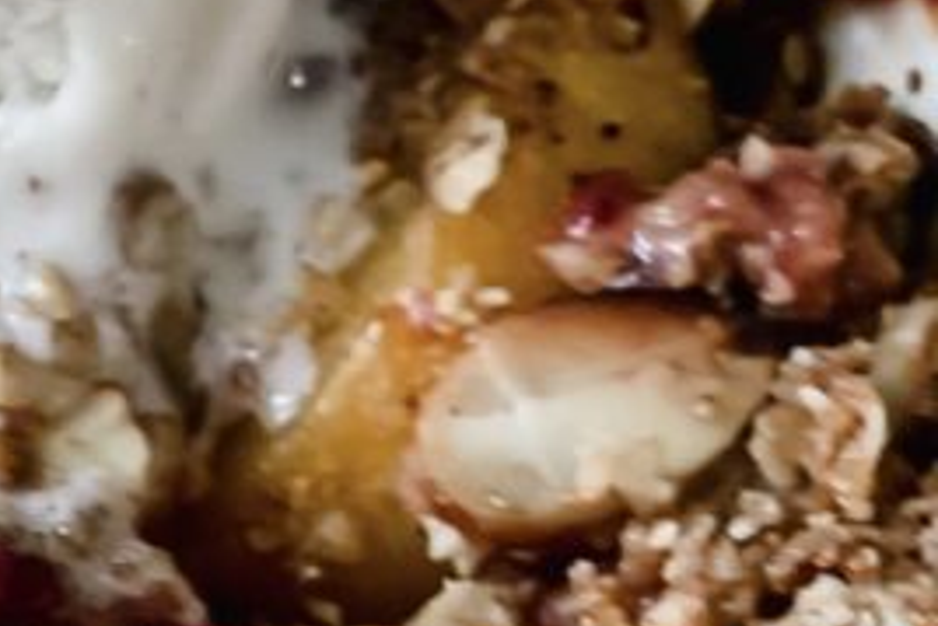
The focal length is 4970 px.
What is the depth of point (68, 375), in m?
0.268
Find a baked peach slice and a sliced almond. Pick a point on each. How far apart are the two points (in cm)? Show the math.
Baked peach slice: at (446, 295), depth ≈ 27.0 cm
Sliced almond: at (582, 417), depth ≈ 26.5 cm
Gap in the image plane ≈ 1.0 cm
Depth gap = 27.0 − 26.5 = 0.5 cm
Straight-line distance = √(gap in the image plane² + depth gap²) = √(1.0² + 0.5²) = 1.1 cm
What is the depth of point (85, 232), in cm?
27.4
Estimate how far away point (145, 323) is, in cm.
27.3
